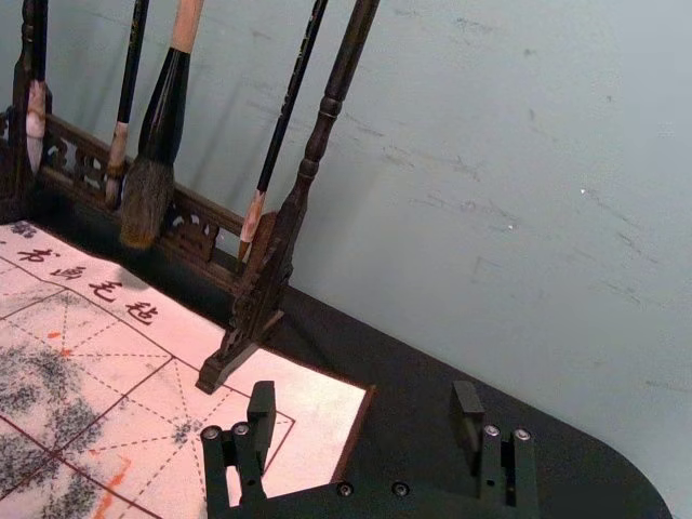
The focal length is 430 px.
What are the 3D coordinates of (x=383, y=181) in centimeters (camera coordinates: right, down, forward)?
(3.6, -7.2, 38.8)

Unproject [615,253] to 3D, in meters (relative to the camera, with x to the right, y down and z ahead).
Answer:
(0.229, -0.005, 0.355)

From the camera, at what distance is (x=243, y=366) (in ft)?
1.056

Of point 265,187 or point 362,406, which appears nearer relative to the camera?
point 265,187

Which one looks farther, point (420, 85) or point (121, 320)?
point (420, 85)

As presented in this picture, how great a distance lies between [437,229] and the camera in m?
0.389

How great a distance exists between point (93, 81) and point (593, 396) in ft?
1.955

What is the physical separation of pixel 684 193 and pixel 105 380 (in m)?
0.441

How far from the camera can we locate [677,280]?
348 millimetres

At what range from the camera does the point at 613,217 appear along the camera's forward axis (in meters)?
0.347

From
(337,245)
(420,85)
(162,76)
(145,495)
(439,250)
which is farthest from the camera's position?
(337,245)

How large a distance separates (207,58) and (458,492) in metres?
0.425

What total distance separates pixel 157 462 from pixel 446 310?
0.900 ft

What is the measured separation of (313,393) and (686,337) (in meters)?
0.320

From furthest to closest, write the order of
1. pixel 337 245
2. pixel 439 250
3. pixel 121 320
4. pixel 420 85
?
pixel 337 245 > pixel 439 250 > pixel 420 85 > pixel 121 320

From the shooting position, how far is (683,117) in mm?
313

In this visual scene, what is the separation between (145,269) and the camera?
0.378 metres

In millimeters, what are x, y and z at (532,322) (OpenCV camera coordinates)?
(175, 58, 391)

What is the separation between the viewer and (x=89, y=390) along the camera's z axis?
26.0cm

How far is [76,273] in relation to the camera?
34.4 centimetres

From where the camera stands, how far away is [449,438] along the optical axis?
0.334 metres

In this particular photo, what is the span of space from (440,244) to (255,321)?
0.183 meters

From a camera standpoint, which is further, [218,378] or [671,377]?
[671,377]
